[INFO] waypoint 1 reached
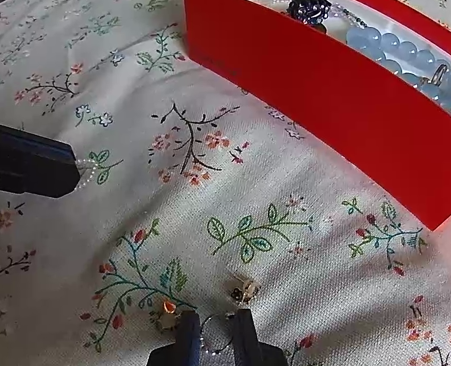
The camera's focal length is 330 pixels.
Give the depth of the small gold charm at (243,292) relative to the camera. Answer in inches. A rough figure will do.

5 inches

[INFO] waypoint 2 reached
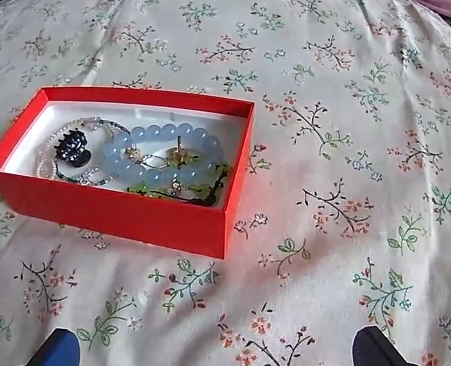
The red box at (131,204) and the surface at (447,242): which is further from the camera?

the surface at (447,242)

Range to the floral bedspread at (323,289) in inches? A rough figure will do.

7 inches

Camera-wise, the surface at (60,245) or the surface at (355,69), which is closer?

the surface at (60,245)

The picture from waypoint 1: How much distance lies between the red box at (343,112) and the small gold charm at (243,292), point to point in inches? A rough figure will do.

4 inches

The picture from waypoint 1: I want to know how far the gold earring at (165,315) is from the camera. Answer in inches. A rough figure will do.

5 inches

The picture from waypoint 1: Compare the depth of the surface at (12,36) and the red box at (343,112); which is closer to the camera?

the red box at (343,112)

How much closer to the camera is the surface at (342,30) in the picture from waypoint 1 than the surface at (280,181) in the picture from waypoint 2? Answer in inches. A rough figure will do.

3 inches

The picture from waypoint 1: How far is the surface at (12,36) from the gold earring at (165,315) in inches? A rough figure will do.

13 inches

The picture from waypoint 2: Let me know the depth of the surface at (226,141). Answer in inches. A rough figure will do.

8 inches

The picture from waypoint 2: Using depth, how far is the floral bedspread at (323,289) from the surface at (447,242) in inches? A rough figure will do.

5 inches

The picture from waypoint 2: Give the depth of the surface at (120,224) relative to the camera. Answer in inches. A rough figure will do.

8 inches

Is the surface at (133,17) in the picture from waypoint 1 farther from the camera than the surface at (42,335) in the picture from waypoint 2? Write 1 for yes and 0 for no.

1

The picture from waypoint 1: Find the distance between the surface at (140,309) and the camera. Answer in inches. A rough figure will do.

5 inches

